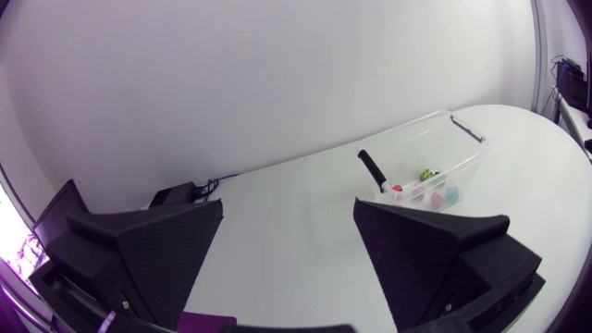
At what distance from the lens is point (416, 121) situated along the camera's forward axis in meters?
0.438

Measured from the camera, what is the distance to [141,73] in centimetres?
59.1

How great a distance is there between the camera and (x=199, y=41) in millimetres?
553

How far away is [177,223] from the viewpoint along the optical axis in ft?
0.210

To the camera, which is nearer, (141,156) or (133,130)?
(133,130)

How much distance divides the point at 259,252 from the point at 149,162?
0.674 meters

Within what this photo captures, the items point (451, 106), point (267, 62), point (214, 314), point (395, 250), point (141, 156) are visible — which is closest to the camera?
point (395, 250)

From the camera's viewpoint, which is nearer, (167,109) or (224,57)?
(224,57)

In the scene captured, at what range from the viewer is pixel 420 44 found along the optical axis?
0.554 meters

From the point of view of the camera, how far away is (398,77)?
628mm

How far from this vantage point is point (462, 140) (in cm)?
38.1

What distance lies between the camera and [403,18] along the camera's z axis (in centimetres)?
50.7

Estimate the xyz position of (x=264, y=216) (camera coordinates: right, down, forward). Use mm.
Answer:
(-71, 201, 615)

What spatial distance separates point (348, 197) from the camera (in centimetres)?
56.3

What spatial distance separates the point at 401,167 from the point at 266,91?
0.469m

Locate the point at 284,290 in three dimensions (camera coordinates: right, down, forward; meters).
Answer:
(-0.006, 0.316, 0.398)

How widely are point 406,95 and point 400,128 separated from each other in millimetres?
317

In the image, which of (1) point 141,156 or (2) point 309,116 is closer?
(2) point 309,116

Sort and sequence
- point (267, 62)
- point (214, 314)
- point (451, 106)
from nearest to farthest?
point (214, 314), point (267, 62), point (451, 106)

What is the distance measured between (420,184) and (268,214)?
444mm

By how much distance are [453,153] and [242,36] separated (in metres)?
0.733

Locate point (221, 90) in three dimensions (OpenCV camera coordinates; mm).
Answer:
(-218, -202, 653)

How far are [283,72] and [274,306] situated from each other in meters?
0.643
